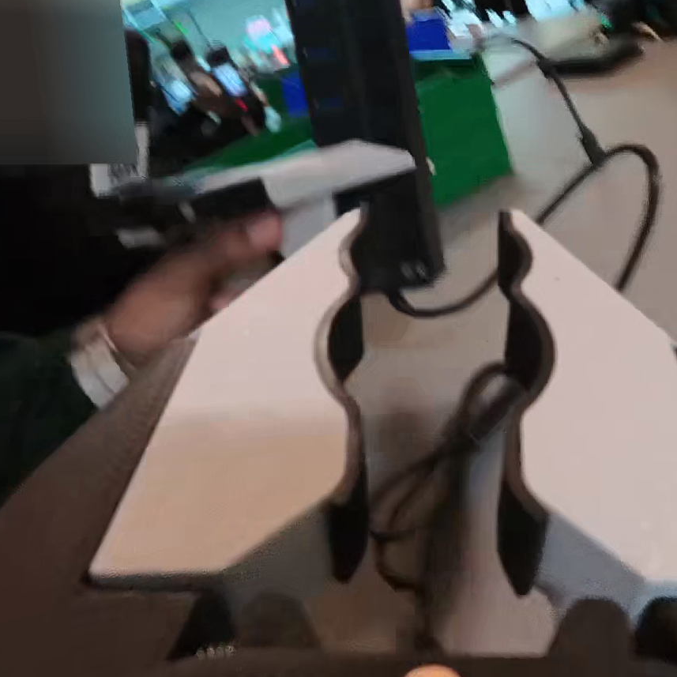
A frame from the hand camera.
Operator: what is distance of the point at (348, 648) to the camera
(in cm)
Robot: 23 cm
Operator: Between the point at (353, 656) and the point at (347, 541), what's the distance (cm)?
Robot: 2 cm
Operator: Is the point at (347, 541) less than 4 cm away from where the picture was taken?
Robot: no
